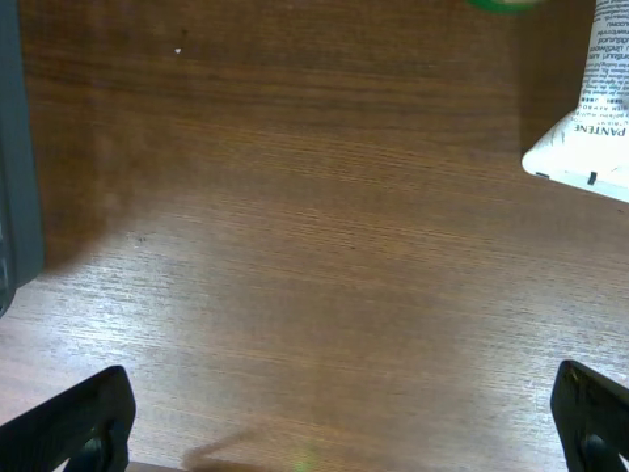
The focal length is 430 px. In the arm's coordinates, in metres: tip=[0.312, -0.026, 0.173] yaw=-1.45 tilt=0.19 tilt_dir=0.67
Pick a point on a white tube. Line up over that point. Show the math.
White tube: pixel (604, 151)
Spot straight below the gripper: (373, 206)
Offset right in the picture ≈ 0.113 m
Offset up in the picture ≈ 0.042 m
Picture right, in the arm's axes = (cos(yaw), sin(yaw)) = (cos(-1.45), sin(-1.45)) = (0.121, -0.993)
Picture up, in the arm's axes = (-sin(yaw), cos(yaw)) = (0.993, 0.121)
Move = offset right × picture right + offset up × picture up = 0.113 × (0.121, -0.993) + 0.042 × (0.993, 0.121) = (0.055, -0.107) m
New position = tip + move = (0.312, -0.026) + (0.055, -0.107) = (0.367, -0.133) m
Distance to move = √(0.055² + (-0.107)²) = 0.120 m
Lined up to begin with (within 0.02 m)? 0.120 ≥ 0.02, so no
